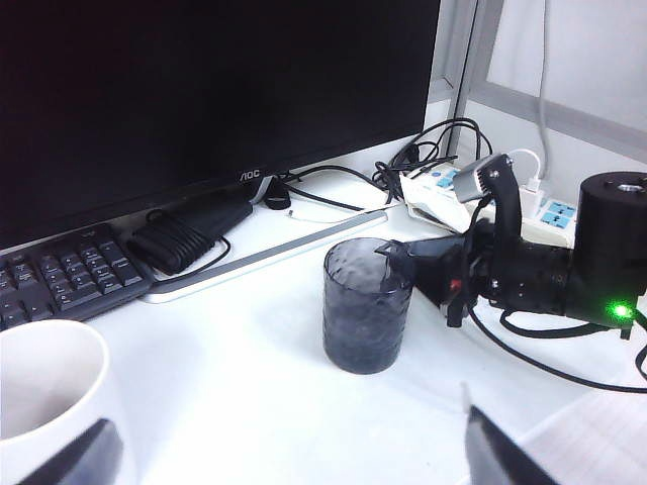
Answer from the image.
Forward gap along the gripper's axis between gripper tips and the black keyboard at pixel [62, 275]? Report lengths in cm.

31.6

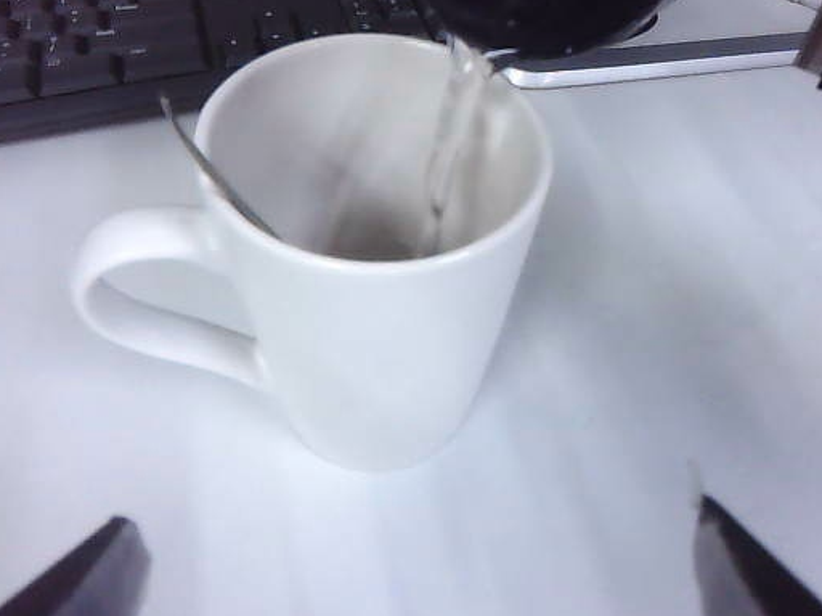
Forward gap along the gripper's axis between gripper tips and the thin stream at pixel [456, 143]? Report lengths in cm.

13.7

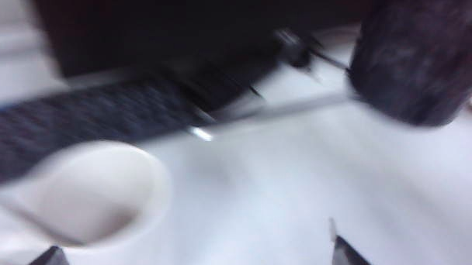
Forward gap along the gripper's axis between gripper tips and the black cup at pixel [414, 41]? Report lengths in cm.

10.6

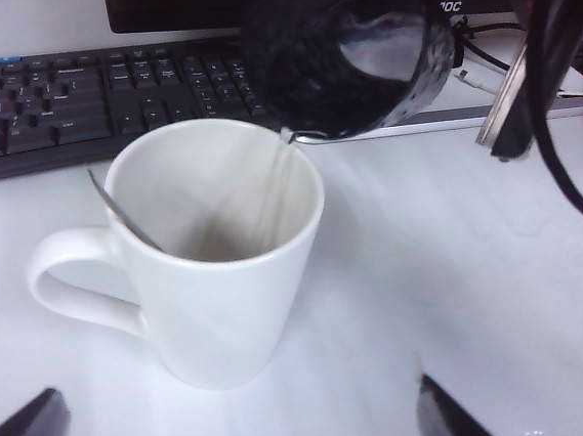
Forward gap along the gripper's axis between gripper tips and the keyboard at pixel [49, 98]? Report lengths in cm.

29.4

